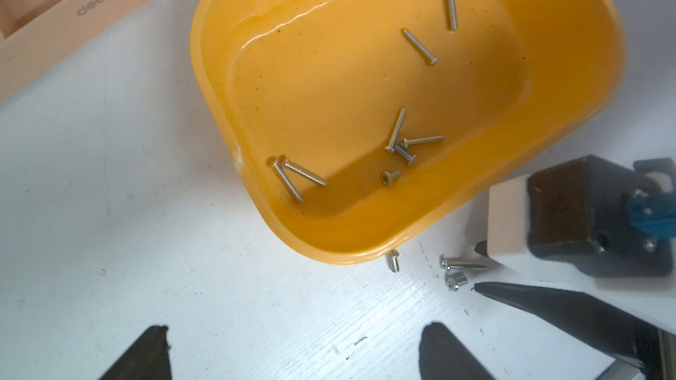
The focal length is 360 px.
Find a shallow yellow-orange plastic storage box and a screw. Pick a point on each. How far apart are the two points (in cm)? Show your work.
Shallow yellow-orange plastic storage box: at (306, 63), depth ≈ 25.4 cm
Screw: at (408, 35), depth ≈ 26.4 cm
Gap across the image ≈ 7.9 cm
Depth gap = 26.4 - 25.4 = 1.0 cm
Distance = √(gap across the image² + depth gap²) = √(7.9² + 1.0²) = 8.0 cm
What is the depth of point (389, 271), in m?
0.25
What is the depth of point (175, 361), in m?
0.22
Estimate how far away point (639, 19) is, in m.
0.30
